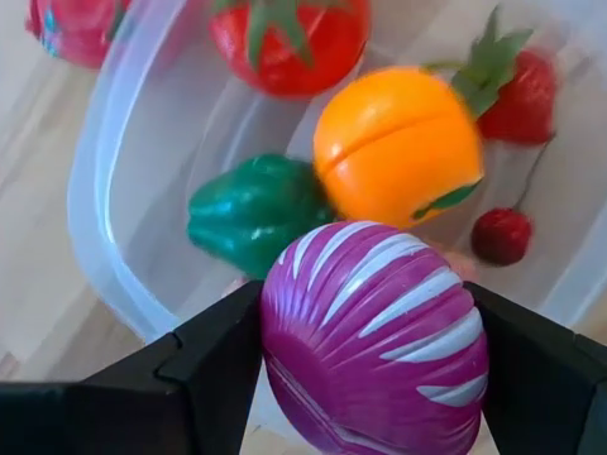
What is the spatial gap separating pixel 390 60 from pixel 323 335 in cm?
13.2

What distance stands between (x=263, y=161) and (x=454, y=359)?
99 mm

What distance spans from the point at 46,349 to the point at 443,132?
9.27 inches

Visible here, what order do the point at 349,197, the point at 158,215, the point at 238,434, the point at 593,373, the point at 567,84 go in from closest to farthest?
1. the point at 593,373
2. the point at 238,434
3. the point at 349,197
4. the point at 567,84
5. the point at 158,215

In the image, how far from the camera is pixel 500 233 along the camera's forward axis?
155 mm

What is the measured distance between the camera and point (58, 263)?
0.22 meters

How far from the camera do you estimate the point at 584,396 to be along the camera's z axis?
0.06 meters

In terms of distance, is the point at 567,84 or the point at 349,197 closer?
the point at 349,197

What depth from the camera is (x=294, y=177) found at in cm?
14.2

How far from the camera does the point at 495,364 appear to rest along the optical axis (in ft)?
0.27

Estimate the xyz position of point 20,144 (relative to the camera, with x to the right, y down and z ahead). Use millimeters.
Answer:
(-144, -42, 218)

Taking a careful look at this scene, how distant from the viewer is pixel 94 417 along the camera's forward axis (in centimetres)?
3.9

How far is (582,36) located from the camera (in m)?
0.15

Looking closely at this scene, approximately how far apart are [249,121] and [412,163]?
0.09 metres

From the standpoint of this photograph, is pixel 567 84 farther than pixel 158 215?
No

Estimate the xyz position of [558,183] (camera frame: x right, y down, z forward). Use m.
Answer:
(0.103, -0.018, 0.159)

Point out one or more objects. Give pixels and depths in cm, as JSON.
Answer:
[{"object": "tupperware", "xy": [114, 240], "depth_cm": 21.0}]

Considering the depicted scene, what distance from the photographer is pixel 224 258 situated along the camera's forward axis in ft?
0.48
